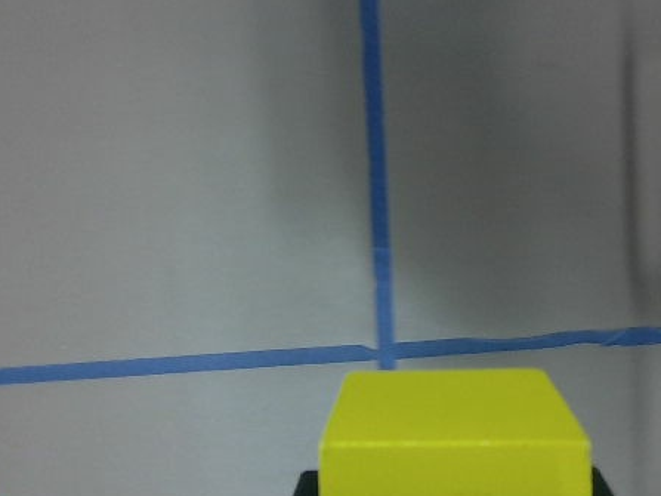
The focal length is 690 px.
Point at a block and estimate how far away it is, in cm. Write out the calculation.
Location: (456, 474)
Endpoints: (320, 490), (590, 490)
Span in the image = 590 - 320 = 270 px
Physical span ≈ 5.3 cm
Depth = focal length · physical span / span in the image = 690 · 5.3 / 270 = 13.5 cm
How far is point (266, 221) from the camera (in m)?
0.383
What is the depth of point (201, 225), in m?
0.382
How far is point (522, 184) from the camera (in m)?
0.385
